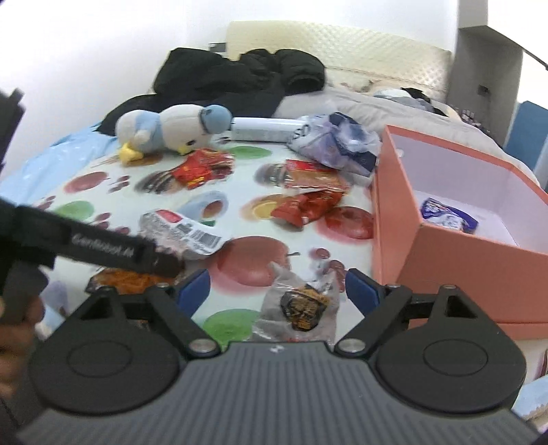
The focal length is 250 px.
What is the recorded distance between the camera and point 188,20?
1732mm

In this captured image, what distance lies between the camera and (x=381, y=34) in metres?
1.47

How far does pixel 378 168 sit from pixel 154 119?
18.19 inches

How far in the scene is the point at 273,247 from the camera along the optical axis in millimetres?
306

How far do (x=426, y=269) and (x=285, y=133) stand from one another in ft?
1.62

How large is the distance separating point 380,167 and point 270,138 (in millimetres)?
302

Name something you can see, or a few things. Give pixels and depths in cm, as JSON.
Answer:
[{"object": "orange box", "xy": [446, 267], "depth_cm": 15.3}, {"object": "dark snack", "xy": [301, 305], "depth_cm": 19.1}, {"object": "blue packet", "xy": [449, 214], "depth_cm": 32.3}]

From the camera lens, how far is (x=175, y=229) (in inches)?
10.50

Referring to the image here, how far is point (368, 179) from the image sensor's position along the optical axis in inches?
19.15

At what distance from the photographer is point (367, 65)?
161.3cm

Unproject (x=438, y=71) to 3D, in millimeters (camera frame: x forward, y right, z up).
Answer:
(1468, 1265, 1109)

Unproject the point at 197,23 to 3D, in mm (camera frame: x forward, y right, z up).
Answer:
(1745, -732, 1709)

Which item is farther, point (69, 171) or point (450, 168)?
point (69, 171)

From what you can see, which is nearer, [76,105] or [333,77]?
[76,105]

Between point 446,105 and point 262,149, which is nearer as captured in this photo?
point 262,149

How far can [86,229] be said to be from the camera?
0.325 feet

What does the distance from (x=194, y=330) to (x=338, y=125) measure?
18.71 inches

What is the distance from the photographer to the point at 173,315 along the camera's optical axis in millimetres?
69
